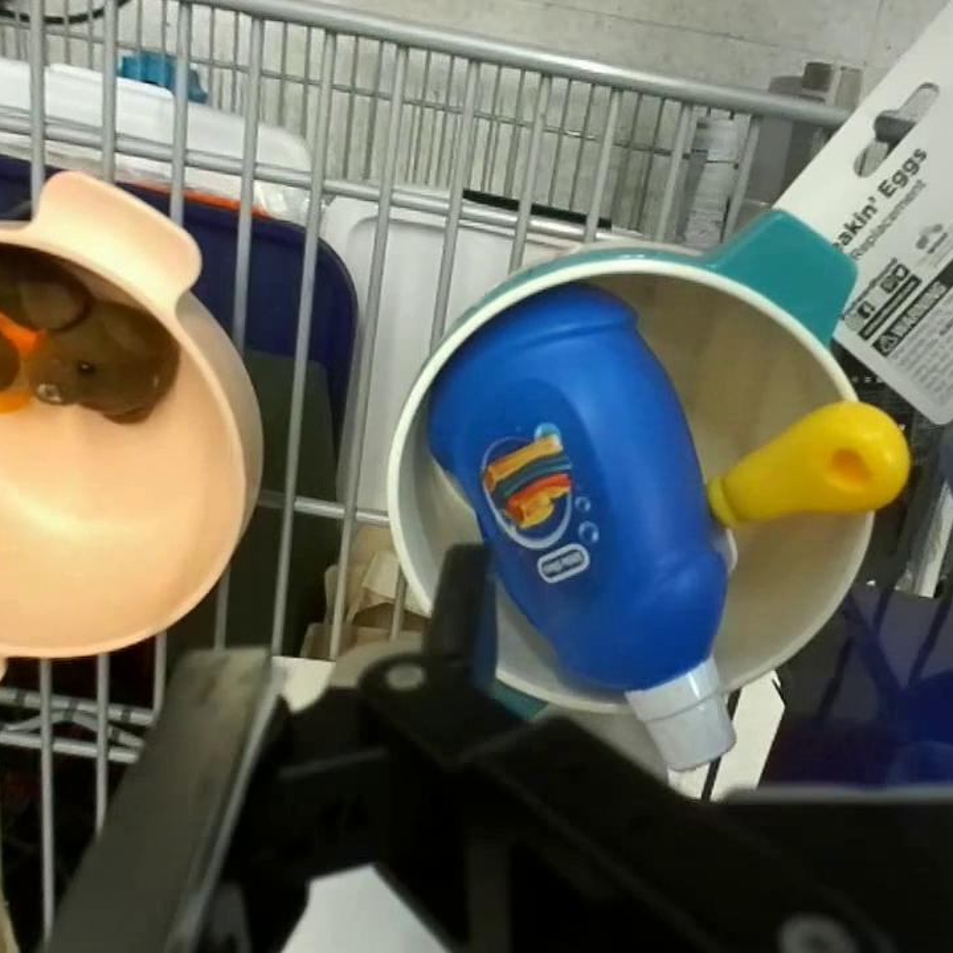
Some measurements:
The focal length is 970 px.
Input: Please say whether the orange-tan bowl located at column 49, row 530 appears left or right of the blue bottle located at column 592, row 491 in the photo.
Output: left
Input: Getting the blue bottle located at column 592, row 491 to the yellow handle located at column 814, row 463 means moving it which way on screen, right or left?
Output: right
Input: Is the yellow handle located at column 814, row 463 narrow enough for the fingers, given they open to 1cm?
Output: nope
